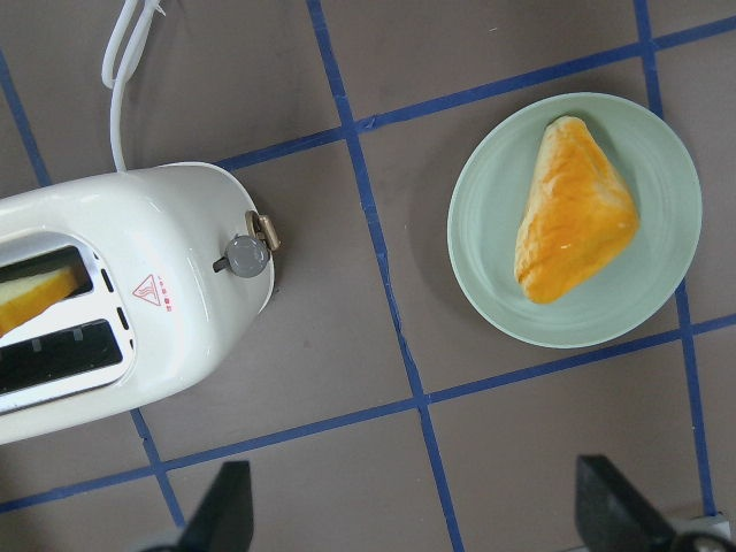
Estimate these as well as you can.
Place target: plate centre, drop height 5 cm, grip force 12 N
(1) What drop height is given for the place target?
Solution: 5 cm
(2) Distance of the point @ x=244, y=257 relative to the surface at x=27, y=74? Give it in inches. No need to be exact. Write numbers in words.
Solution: ten inches
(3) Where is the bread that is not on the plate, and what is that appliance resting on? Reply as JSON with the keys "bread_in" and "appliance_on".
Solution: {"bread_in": "toaster slot", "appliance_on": "brown surface with blue grid lines"}
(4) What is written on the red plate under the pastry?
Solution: The plate is pale green, with no visible writing.
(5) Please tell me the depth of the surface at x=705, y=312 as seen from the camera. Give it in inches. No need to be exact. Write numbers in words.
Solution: eighteen inches
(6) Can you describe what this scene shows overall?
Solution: A white toaster with a slice of bread in one slot sits on a brown surface marked with a grid of blue lines. To the right is a pale green plate holding a golden, triangular pastry. Dark gripper fingers are visible along the bottom edge.
